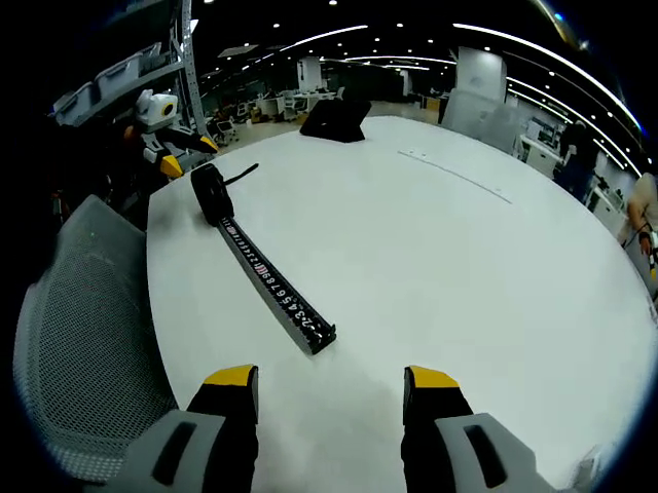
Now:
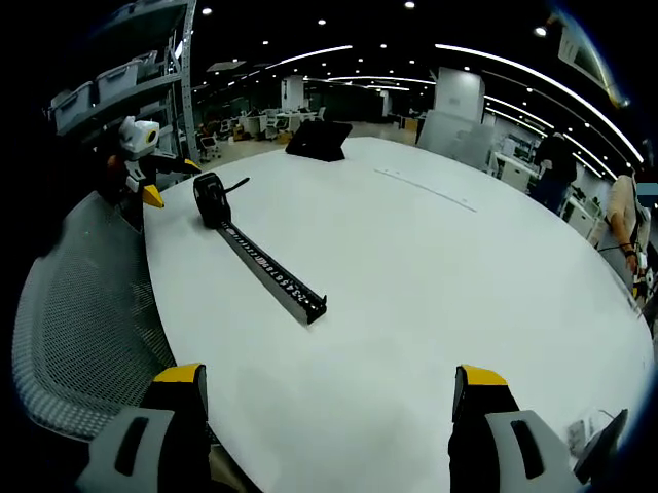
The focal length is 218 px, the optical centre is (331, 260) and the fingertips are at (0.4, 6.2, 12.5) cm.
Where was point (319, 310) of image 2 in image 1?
[326, 339]
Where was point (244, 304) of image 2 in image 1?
[241, 324]
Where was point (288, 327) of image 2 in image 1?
[289, 356]
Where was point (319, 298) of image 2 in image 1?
[327, 324]
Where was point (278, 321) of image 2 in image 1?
[278, 349]
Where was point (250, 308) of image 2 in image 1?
[247, 329]
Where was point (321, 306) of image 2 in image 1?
[329, 335]
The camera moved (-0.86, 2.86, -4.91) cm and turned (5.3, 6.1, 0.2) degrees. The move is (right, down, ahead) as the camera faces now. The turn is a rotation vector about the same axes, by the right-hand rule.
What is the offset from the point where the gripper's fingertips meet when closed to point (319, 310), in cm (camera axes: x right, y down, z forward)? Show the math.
Match in image 1: (326, 339)
Lens distortion: small
With the camera's turn undone = (326, 339) rotated by (-5.3, -6.1, -0.2) degrees = (302, 364)
Disparity in y = 364 - 310 = 54 px
Pixels from centre = 364 - 260 = 104 px
Depth = (focal length · move down - pixels from centre · move ahead) / disparity = (218 · 2.86 - 104 · (-4.91)) / 54 = (623.48 - (-510.64)) / 54 = 1134.12 / 54 = 21.0 cm
Right of the camera = (x - centre x) · depth / focal length = (319 - 331) · 21.0 / 218 = -1.2 cm
Down from the camera = (y - centre y) · depth / focal length = (310 - 260) · 21.0 / 218 = 4.8 cm
Offset = (right, down, depth) - fingertips = (-1.2, 4.8, 21.0) - (0.4, 6.2, 12.5) = (-1.6, -1.4, 8.5) cm
Between the fingers? no
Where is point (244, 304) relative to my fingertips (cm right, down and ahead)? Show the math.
Match in image 1: (241, 324)
Lens distortion: small
With the camera's turn undone = (241, 324) rotated by (-5.3, -6.1, -0.2) degrees = (209, 351)
Disparity in y = 351 - 304 = 47 px
Pixels from centre = 351 - 260 = 91 px
Depth = (focal length · move down - pixels from centre · move ahead) / disparity = (218 · 2.86 - 91 · (-4.91)) / 47 = (623.48 - (-446.81)) / 47 = 1070.29 / 47 = 22.8 cm
Right of the camera ≈ -9.8 cm
Down from the camera ≈ 5.0 cm
Offset = (right, down, depth) - fingertips = (-9.8, 5.0, 22.8) - (0.4, 6.2, 12.5) = (-10.2, -1.2, 10.3) cm
Between the fingers? no
